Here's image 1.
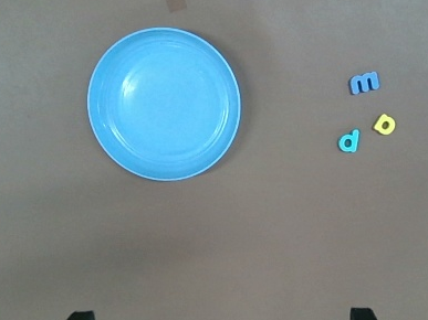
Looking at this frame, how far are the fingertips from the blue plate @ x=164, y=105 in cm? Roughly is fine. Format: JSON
{"estimate_cm": 44}
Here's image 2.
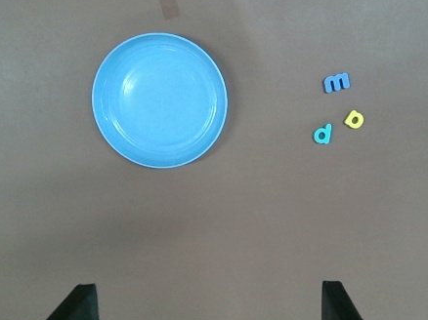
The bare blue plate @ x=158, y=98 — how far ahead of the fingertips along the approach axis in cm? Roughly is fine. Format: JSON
{"estimate_cm": 41}
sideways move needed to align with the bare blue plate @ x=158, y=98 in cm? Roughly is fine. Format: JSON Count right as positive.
{"right_cm": -11}
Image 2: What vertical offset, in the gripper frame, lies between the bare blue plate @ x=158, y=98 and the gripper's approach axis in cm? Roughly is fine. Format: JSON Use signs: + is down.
{"down_cm": -10}
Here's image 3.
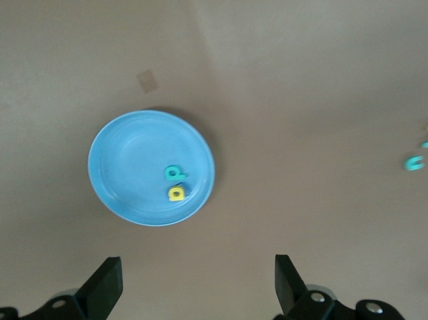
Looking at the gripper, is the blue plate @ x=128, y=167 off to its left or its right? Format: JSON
{"estimate": "left"}
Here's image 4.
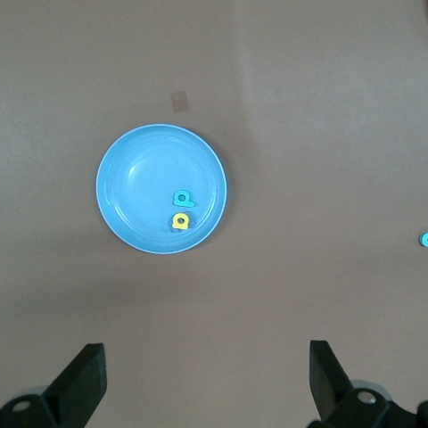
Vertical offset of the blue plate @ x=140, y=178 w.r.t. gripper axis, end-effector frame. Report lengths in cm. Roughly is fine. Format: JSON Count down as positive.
{"down_cm": -9}
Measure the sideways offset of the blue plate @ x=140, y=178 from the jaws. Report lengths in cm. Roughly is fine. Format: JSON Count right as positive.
{"right_cm": -13}
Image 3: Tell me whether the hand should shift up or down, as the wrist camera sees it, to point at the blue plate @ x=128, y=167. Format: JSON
{"estimate": "up"}
